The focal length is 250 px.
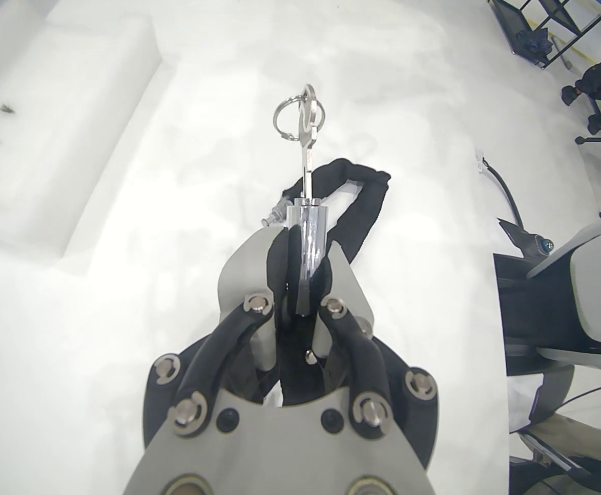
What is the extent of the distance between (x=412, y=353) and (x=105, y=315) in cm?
28.5

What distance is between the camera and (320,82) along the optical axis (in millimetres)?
323

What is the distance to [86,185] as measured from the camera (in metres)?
0.20

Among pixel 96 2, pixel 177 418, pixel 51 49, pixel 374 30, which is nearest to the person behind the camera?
pixel 177 418

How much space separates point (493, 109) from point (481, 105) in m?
0.09

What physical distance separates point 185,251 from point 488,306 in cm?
33.9

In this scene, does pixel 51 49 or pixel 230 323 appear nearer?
pixel 230 323

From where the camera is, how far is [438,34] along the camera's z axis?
16.86 inches

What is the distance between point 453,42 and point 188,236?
2.36m

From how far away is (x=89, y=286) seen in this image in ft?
0.62

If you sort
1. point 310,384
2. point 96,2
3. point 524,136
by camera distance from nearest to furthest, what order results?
1. point 310,384
2. point 96,2
3. point 524,136

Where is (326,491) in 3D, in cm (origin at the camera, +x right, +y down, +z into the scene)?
(0.5, 4.9, 4.7)

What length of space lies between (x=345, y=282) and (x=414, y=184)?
263 mm

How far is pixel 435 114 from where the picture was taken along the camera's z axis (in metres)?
0.36

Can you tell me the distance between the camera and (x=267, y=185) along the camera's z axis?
26.1cm

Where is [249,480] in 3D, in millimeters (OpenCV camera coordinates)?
(-10, 48, 47)

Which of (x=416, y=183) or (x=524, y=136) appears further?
(x=524, y=136)

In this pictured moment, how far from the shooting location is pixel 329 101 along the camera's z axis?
0.32 meters

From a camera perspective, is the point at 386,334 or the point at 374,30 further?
the point at 374,30

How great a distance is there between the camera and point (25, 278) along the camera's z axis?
176 millimetres

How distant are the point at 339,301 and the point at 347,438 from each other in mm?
44

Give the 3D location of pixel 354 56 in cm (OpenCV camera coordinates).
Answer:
(7.9, -28.0, 35.4)

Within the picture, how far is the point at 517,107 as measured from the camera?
1614 mm
